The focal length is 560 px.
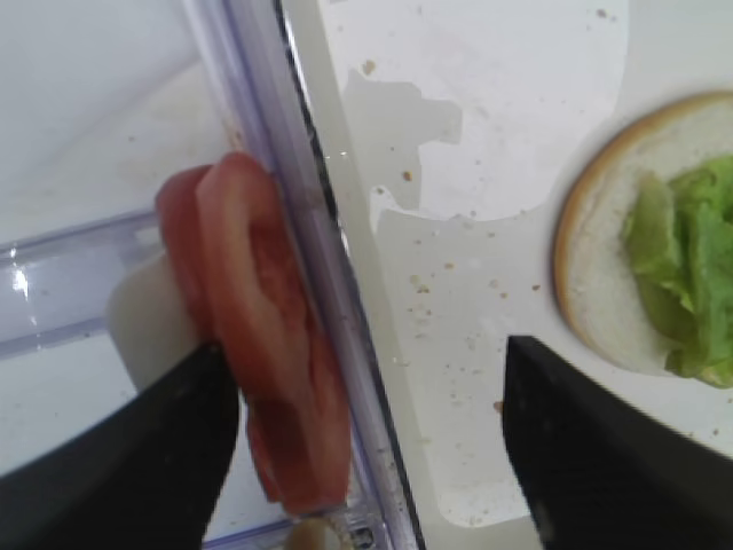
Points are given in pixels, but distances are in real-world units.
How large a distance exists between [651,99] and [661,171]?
0.072 ft

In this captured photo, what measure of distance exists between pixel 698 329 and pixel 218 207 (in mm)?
137

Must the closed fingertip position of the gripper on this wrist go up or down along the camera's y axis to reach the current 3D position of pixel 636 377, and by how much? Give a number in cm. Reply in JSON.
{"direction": "down", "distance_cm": 2.0}

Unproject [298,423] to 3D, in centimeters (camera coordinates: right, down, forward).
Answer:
(-1.4, 3.6, 11.5)

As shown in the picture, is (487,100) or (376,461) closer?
(487,100)

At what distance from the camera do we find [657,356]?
188 mm

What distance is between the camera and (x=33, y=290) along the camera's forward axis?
6.70 inches

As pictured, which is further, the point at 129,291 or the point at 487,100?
the point at 487,100

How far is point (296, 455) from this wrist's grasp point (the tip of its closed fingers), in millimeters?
23

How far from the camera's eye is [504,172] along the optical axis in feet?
0.555

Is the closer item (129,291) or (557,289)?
(129,291)

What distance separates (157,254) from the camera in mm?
124

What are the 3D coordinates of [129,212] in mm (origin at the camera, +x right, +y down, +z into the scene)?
(-69, -10, 163)

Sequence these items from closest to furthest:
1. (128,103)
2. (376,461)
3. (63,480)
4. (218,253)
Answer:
(63,480) → (218,253) → (128,103) → (376,461)

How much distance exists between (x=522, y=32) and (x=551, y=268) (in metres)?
0.075

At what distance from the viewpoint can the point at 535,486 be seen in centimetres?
10.3

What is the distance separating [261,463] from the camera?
13.8 cm

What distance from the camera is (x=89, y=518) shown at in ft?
0.197

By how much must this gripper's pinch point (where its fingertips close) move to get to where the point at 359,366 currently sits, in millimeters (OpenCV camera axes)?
(-4, 11, 63)

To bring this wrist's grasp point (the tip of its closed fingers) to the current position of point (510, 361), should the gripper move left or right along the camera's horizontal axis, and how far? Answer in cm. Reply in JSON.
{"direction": "right", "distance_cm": 2.8}

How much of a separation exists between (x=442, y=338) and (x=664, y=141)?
0.297 ft

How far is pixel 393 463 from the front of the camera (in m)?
0.215

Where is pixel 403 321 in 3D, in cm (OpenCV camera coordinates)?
(1.2, 2.5, 18.8)

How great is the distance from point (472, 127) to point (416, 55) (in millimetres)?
26

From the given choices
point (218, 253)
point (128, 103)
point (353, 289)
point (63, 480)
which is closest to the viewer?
point (63, 480)

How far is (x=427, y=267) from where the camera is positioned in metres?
0.180
